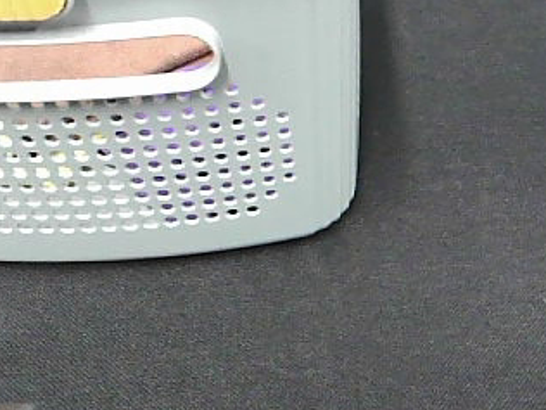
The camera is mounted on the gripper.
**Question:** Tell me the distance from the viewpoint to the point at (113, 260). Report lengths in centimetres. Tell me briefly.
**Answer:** The point at (113, 260) has a depth from the camera of 45.5 cm.

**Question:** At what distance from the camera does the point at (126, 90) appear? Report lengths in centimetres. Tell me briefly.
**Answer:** The point at (126, 90) is at a depth of 35.5 cm.

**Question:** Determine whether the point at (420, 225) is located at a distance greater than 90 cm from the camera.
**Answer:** No.

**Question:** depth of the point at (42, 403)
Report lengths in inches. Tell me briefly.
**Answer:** From the lens, the point at (42, 403) is about 15.9 in away.

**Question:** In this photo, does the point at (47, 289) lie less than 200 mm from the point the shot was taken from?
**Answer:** No.

